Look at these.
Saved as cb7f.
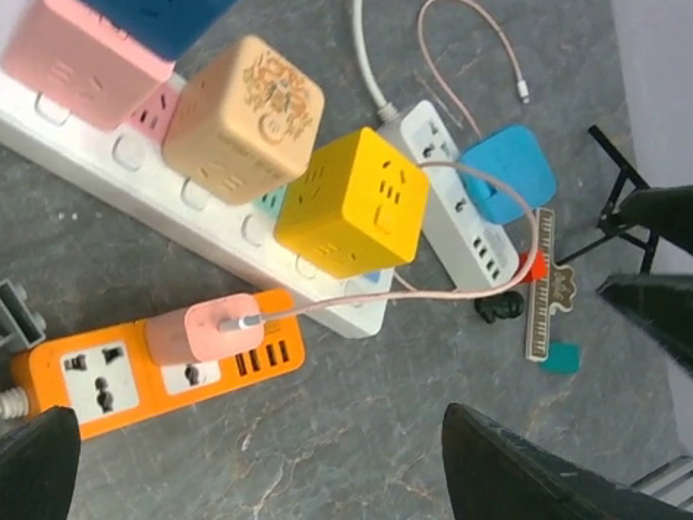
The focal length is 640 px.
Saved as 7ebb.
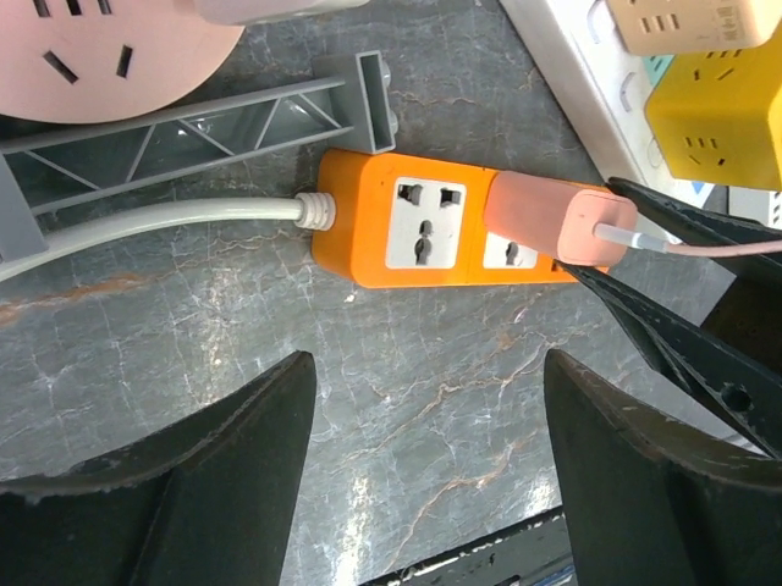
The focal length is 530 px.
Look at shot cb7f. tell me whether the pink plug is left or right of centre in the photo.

left

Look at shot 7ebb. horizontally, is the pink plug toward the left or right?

right

